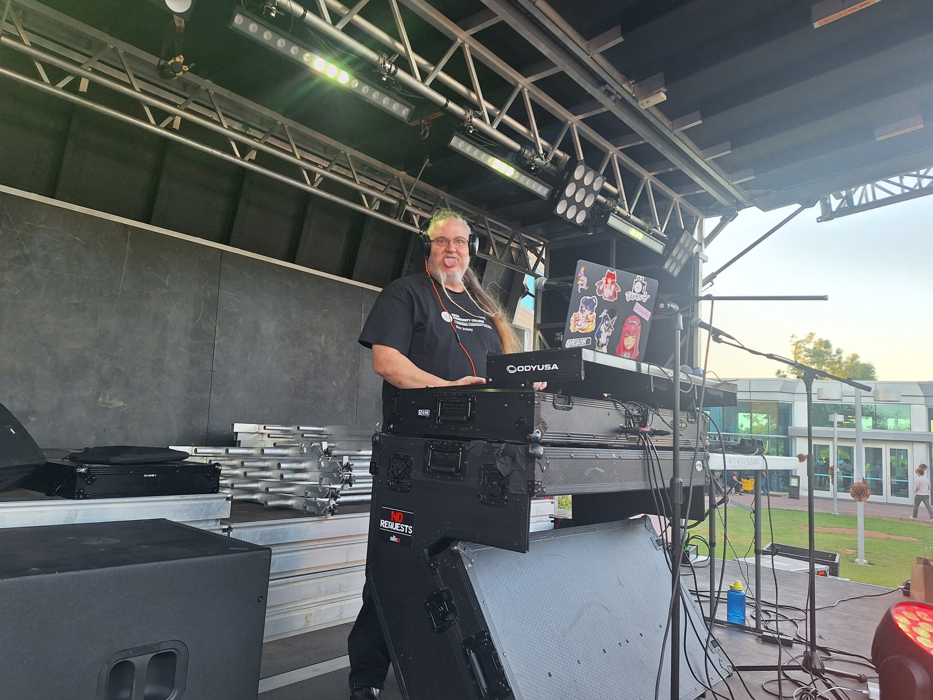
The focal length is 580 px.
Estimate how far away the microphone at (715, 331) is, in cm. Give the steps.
Opposite edges: (692, 317), (734, 340)
Actual size across the view ≈ 18.5 cm
Size in pixels = √((734 − 692)² + (340 − 317)²) = 48 px
Depth = focal length × actual size / size in pixels = 580 × 18.5 / 48 = 223.5 cm
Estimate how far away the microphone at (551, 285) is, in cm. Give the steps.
Opposite edges: (535, 285), (571, 283)
Actual size across the view ≈ 12.7 cm
Size in pixels = √((571 − 535)² + (285 − 283)²) = 36 px
Depth = focal length × actual size / size in pixels = 580 × 12.7 / 36 = 204.6 cm
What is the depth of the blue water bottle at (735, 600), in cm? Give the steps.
Opposite edges: (736, 580), (736, 624)
Actual size across the view ≈ 25.8 cm
Size in pixels = 624 − 580 = 44 px
Depth = focal length × actual size / size in pixels = 580 × 25.8 / 44 = 340.1 cm
